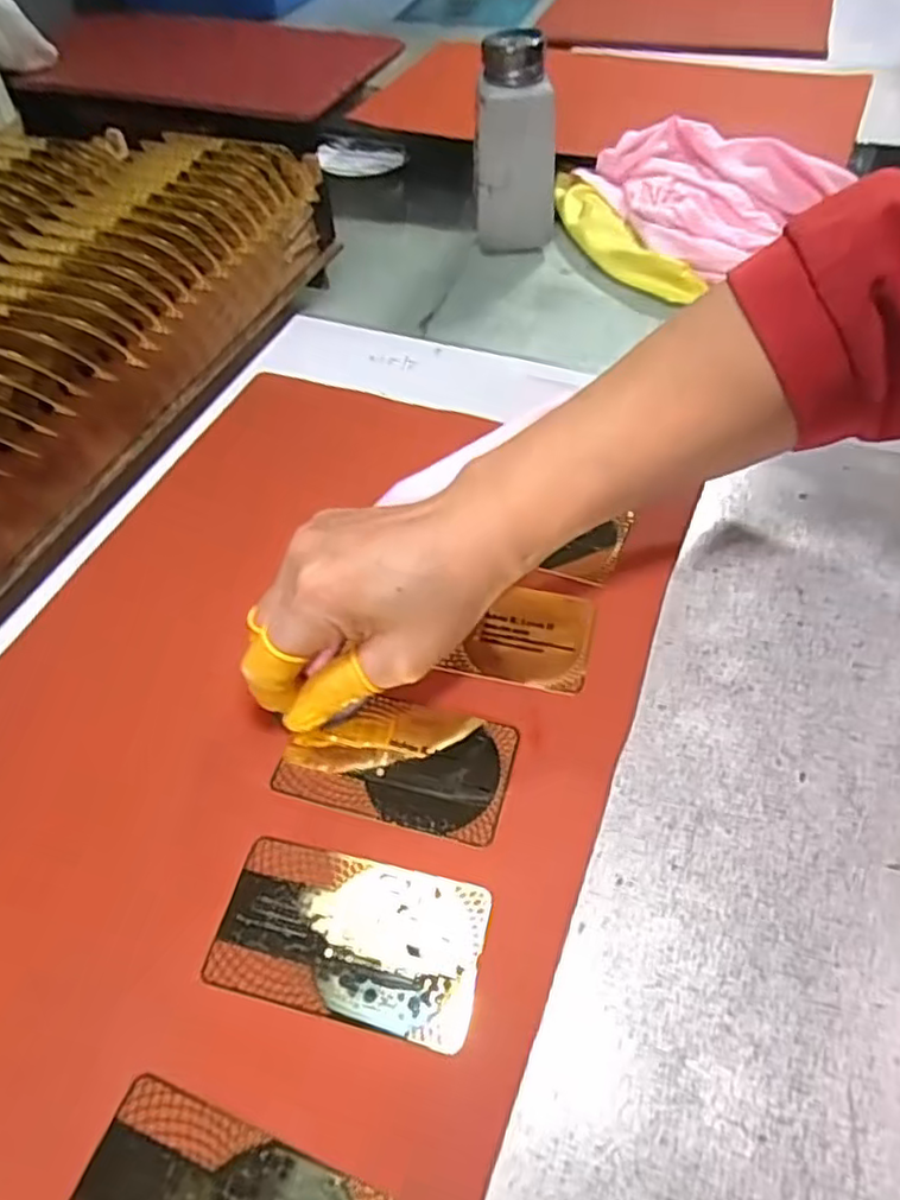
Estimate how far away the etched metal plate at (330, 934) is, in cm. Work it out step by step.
Opposite edges: (228, 902), (477, 978)
Real span: about 8.6 cm
Span in the image = sqrt((477 - 228)^2 + (978 - 902)^2) = 260 px
Focal length: about 770 px
Distance = focal length * real span / span in the image = 770 * 8.6 / 260 = 25.5 cm
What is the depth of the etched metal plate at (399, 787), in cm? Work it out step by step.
Opposite edges: (284, 751), (502, 808)
Real span: about 8.6 cm
Span in the image = sqrt((502 - 284)^2 + (808 - 751)^2) = 225 px
Distance = focal length * real span / span in the image = 770 * 8.6 / 225 = 29.4 cm
